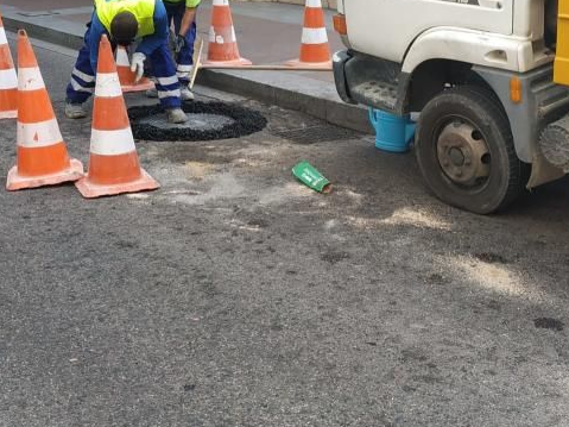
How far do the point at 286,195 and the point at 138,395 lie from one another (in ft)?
7.94

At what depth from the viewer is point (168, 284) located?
4367 mm

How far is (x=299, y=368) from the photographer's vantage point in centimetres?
357

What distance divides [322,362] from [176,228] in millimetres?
1752

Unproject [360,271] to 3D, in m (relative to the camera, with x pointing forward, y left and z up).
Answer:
(4.47, -0.37, -0.28)

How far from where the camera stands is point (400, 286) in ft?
14.1

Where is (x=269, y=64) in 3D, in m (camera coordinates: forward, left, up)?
(8.92, 0.15, 1.45)

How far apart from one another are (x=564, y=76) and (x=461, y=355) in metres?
1.58

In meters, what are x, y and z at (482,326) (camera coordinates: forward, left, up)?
(3.88, -0.85, -0.48)

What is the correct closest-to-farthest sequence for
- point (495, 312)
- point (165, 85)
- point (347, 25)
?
point (495, 312), point (347, 25), point (165, 85)

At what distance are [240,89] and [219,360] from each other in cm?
519

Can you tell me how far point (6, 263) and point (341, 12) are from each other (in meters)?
2.62

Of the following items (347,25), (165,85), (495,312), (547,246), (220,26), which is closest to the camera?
(495,312)

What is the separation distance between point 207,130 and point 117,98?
1.56 meters

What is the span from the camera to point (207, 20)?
458 inches

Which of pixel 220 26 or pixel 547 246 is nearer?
pixel 547 246

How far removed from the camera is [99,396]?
3.42 metres

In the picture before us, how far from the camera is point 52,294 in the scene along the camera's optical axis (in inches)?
170

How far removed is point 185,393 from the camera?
3.42 metres

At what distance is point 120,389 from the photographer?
3467mm

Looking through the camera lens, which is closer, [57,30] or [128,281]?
[128,281]

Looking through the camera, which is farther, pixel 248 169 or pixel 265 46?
pixel 265 46

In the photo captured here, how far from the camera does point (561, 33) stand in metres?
4.29
